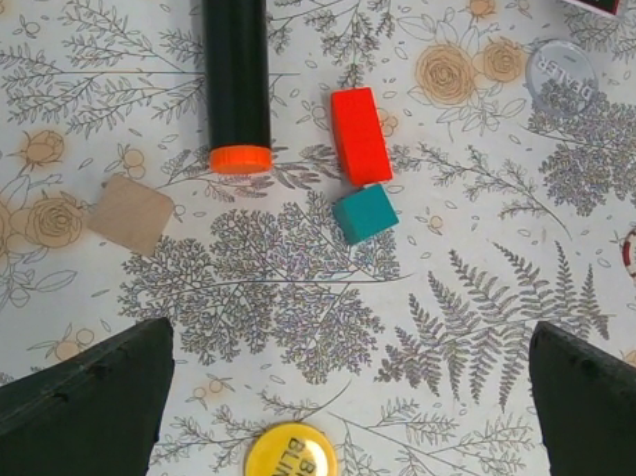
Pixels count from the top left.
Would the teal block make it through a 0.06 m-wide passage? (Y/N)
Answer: Y
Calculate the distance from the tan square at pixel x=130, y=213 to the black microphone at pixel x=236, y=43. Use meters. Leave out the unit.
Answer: 0.103
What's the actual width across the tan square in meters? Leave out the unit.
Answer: 0.033
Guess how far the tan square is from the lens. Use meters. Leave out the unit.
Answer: 0.287
